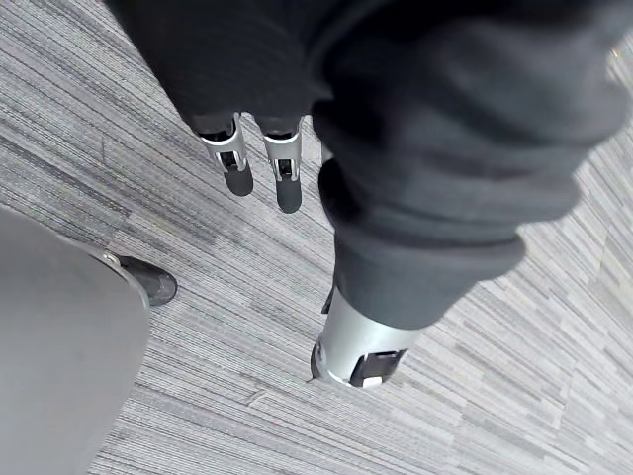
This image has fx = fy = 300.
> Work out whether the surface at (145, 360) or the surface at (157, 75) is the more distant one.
surface at (145, 360)
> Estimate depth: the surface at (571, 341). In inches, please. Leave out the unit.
40.3
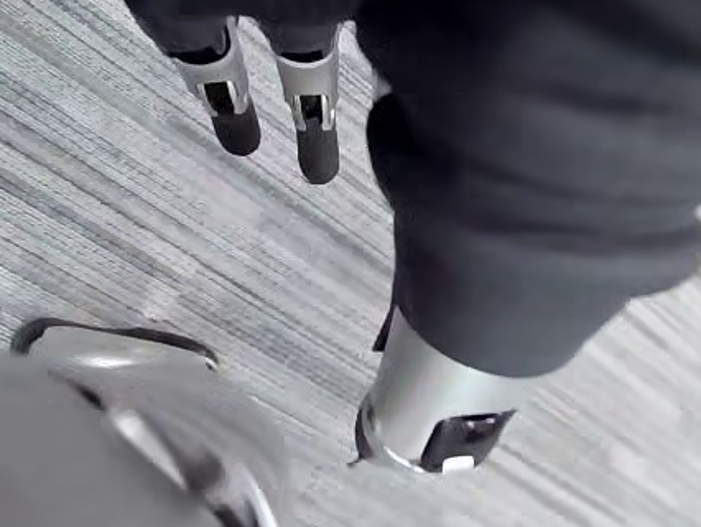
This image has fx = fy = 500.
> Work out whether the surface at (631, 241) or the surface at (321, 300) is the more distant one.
surface at (321, 300)
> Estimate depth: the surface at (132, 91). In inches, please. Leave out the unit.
20.3
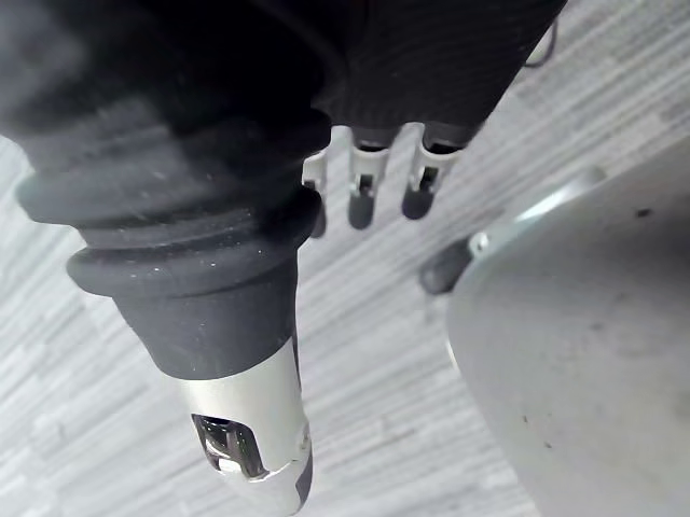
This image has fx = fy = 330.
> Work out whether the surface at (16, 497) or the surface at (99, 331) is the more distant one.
surface at (16, 497)
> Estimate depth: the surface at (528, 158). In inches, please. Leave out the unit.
19.9
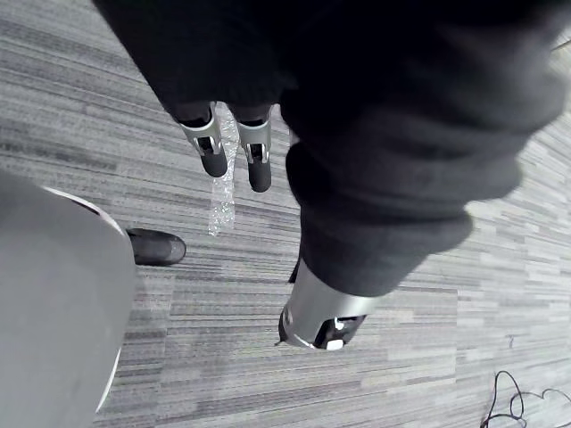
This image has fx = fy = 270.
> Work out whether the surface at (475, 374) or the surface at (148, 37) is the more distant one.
surface at (475, 374)
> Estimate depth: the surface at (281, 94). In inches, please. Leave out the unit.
3.3
